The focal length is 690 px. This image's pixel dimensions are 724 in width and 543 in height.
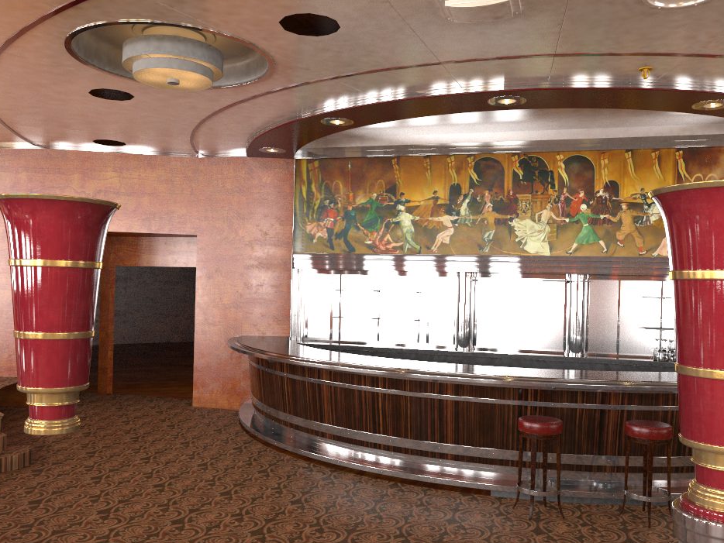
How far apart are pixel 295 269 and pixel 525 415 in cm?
472

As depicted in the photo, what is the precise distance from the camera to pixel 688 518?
1600mm

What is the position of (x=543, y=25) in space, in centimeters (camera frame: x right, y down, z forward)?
(126, -170, 479)

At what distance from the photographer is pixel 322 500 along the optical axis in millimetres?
5632

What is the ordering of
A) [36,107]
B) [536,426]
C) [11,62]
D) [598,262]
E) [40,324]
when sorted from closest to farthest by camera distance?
[40,324]
[536,426]
[11,62]
[36,107]
[598,262]

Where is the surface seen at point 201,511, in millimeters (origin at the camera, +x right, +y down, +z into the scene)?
(-1237, 1857, 5270)

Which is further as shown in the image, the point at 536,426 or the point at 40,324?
the point at 536,426

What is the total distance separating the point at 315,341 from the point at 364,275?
1165 millimetres

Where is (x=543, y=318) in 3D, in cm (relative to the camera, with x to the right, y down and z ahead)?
(236, 62, 892)

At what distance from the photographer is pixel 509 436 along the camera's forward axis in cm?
596

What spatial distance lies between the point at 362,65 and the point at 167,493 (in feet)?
12.8

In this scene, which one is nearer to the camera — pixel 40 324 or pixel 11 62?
pixel 40 324

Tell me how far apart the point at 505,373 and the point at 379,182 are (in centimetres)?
416

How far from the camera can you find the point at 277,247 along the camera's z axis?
965 centimetres

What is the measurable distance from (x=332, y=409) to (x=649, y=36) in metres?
4.29

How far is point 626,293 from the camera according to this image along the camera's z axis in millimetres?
8641

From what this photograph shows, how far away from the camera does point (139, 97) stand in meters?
6.91

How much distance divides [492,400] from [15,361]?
6.87 meters

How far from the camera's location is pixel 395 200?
30.6 feet

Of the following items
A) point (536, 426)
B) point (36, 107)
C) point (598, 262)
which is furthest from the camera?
point (598, 262)

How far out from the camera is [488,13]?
441cm

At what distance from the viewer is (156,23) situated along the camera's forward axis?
4.92 m

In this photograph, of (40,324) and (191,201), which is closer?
(40,324)
